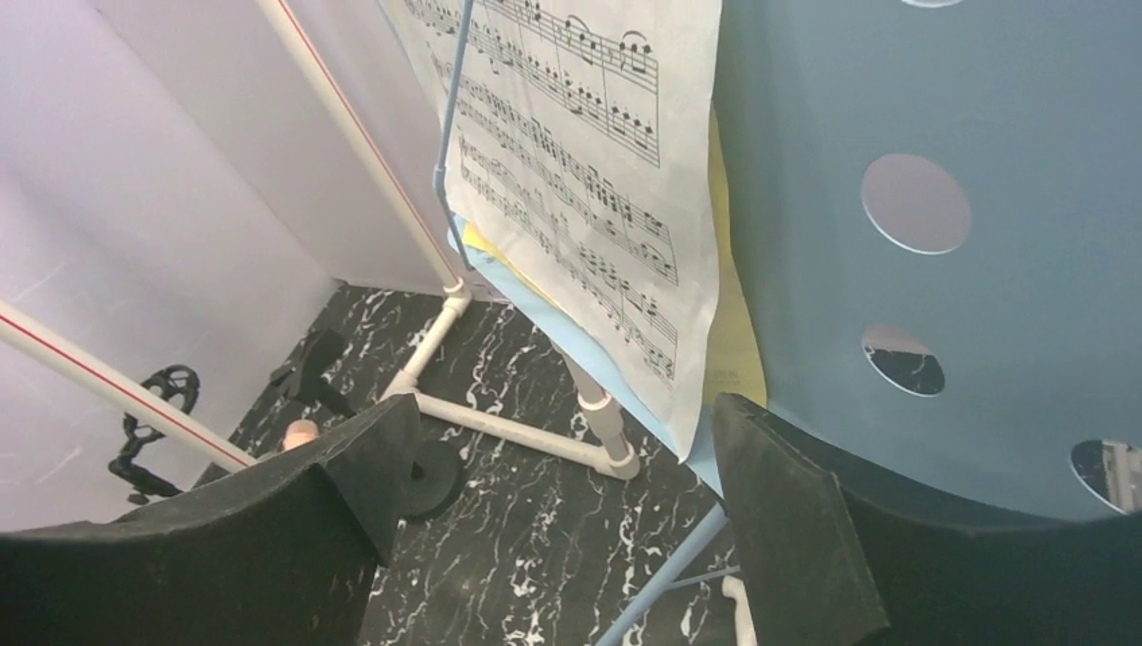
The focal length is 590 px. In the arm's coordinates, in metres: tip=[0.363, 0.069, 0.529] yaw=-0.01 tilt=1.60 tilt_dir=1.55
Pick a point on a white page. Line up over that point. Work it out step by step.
White page: at (577, 185)
Spot straight below the gripper: below the image
Error right in the image ≈ 0.008 m
Error up in the image ≈ 0.079 m
Image right, in the arm's axes = (cos(yaw), sin(yaw)) = (cos(-0.01), sin(-0.01)) = (1.000, -0.010)
Image up, in the arm's axes = (-sin(yaw), cos(yaw)) = (0.010, 1.000)
Move = error right × image right + error up × image up = 0.008 × (1.000, -0.010) + 0.079 × (0.010, 1.000) = (0.009, 0.079) m
Goal = tip + move = (0.363, 0.069) + (0.009, 0.079) = (0.372, 0.148) m
Distance to move = √(0.009² + 0.079²) = 0.080 m
Lined up before moving (within 0.02 m)? 0.080 ≥ 0.02, so no
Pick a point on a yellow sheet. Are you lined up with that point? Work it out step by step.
Yellow sheet: at (735, 376)
Spot straight below the gripper: below the image
Error right in the image ≈ 0.046 m
Error up in the image ≈ 0.027 m
Image right, in the arm's axes = (cos(yaw), sin(yaw)) = (cos(-0.01), sin(-0.01)) = (1.000, -0.010)
Image up, in the arm's axes = (-sin(yaw), cos(yaw)) = (0.010, 1.000)
Move = error right × image right + error up × image up = 0.046 × (1.000, -0.010) + 0.027 × (0.010, 1.000) = (0.046, 0.027) m
Goal = tip + move = (0.363, 0.069) + (0.046, 0.027) = (0.409, 0.096) m
Distance to move = √(0.046² + 0.027²) = 0.053 m
Lined up (within 0.02 m)? 0.053 ≥ 0.02, so no
